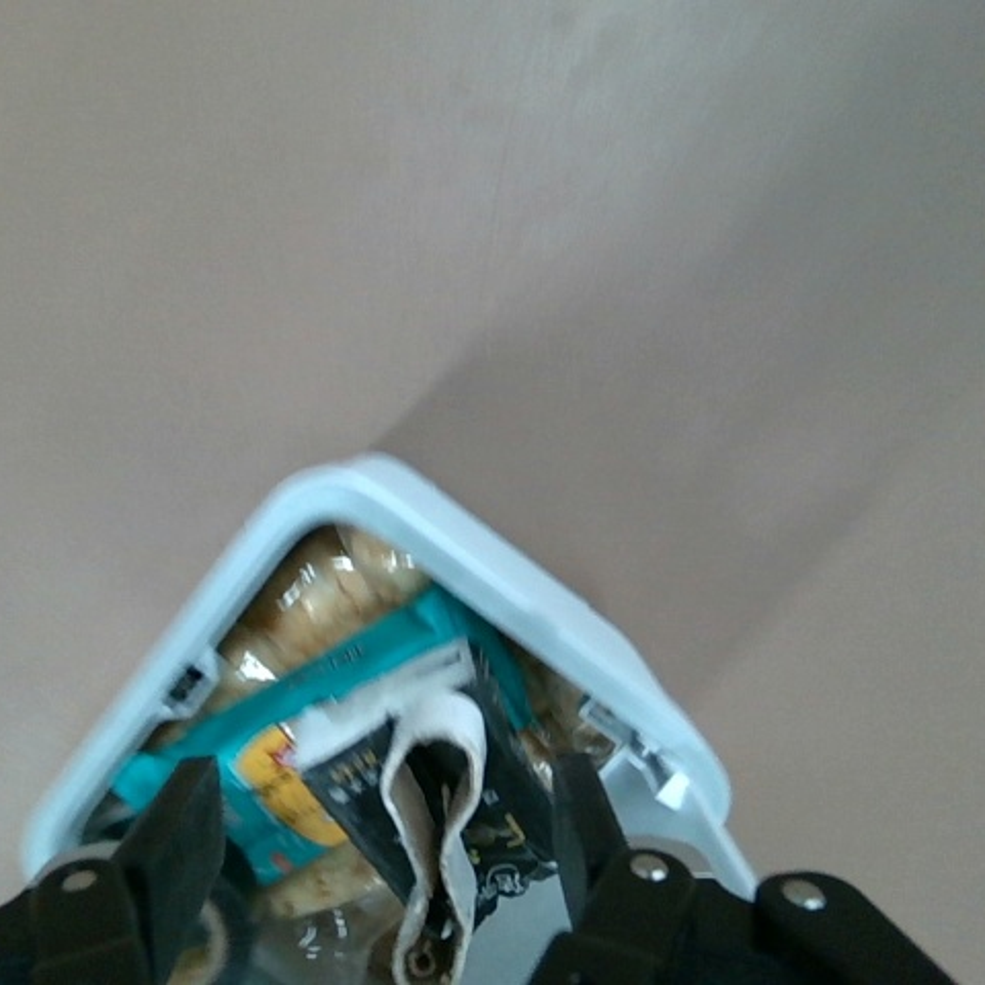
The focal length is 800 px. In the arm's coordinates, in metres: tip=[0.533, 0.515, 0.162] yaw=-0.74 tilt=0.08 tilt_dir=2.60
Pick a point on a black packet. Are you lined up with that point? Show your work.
Black packet: pixel (353, 786)
Going straight down, the gripper lands at: (402, 722)
Error right in the image ≈ -0.013 m
Error up in the image ≈ -0.017 m
Image right, in the arm's axes = (cos(yaw), sin(yaw)) = (cos(-0.74), sin(-0.74)) = (0.738, -0.674)
Image up, in the arm's axes = (-sin(yaw), cos(yaw)) = (0.674, 0.738)
Move = error right × image right + error up × image up = -0.013 × (0.738, -0.674) + (-0.017) × (0.674, 0.738) = (-0.021, -0.004) m
Target = tip + move = (0.533, 0.515) + (-0.021, -0.004) = (0.512, 0.511) m
Length of the move = √((-0.021)² + (-0.004)²) = 0.021 m
Lined up (within 0.02 m)? 0.021 ≥ 0.02, so no
